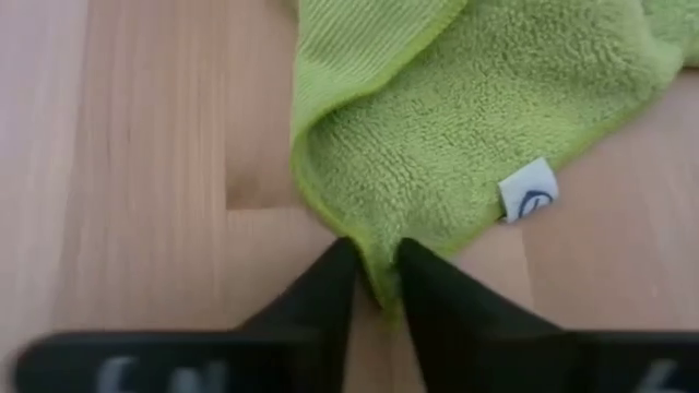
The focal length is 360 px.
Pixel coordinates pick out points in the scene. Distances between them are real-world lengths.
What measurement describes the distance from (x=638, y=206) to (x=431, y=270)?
0.077 metres

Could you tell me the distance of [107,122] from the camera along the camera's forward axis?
0.321 feet

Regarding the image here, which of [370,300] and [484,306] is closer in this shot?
[484,306]

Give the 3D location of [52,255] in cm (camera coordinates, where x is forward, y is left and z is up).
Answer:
(9.0, 7.6, -1.5)

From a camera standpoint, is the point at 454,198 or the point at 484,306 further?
the point at 454,198

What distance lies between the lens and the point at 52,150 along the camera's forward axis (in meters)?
0.095

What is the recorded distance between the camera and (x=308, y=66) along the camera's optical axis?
4.09 inches

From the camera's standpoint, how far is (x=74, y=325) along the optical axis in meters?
0.088

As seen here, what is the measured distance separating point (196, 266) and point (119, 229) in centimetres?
2.2

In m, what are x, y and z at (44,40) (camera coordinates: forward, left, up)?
(0.099, 0.086, 0.044)

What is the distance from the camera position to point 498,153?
108mm

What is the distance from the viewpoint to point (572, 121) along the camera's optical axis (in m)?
0.111

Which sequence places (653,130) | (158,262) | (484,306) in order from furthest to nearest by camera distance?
(653,130)
(158,262)
(484,306)

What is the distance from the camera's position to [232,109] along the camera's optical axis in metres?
0.103

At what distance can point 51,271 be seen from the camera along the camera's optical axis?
0.294 feet

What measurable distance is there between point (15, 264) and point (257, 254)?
0.060m

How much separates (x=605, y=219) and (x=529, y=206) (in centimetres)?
2.6
